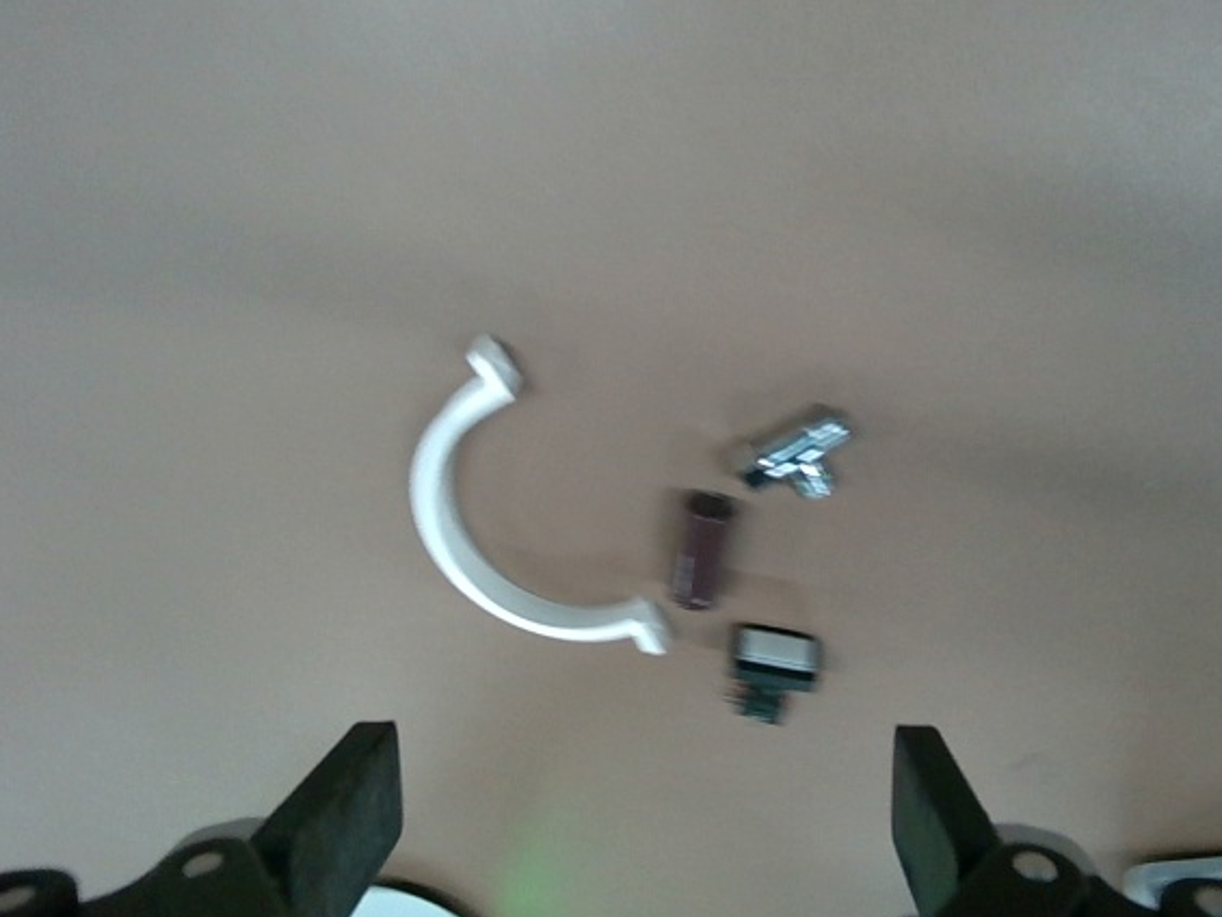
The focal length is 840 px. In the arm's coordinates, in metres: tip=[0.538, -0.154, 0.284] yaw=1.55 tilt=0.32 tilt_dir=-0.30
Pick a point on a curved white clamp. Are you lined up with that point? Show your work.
Curved white clamp: at (492, 390)
Going straight down, the gripper lands at: (727, 359)
Gap right in the image ≈ -0.119 m
Gap up in the image ≈ -0.011 m
Image right, in the arm's axes = (cos(yaw), sin(yaw)) = (cos(1.55), sin(1.55)) = (0.021, 1.000)
Image up, in the arm's axes = (-sin(yaw), cos(yaw)) = (-1.000, 0.021)
Move = gap right × image right + gap up × image up = -0.119 × (0.021, 1.000) + (-0.011) × (-1.000, 0.021) = (0.009, -0.119) m
Goal = tip + move = (0.538, -0.154) + (0.009, -0.119) = (0.547, -0.273) m
Distance to move = √(0.009² + (-0.119)²) = 0.119 m
Lined up (within 0.02 m)? 0.119 ≥ 0.02, so no
